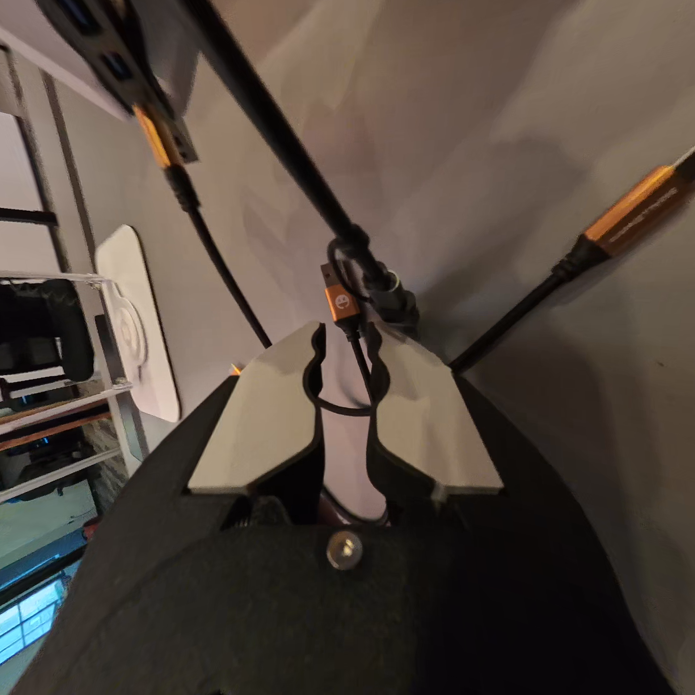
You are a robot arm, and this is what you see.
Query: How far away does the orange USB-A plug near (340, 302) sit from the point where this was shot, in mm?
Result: 143mm
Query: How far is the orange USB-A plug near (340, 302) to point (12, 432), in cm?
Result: 207.1cm
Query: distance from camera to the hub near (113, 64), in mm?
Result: 78mm
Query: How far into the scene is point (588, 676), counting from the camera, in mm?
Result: 37mm
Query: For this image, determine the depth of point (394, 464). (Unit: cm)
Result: 6.7cm
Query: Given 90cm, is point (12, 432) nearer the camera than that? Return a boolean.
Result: false
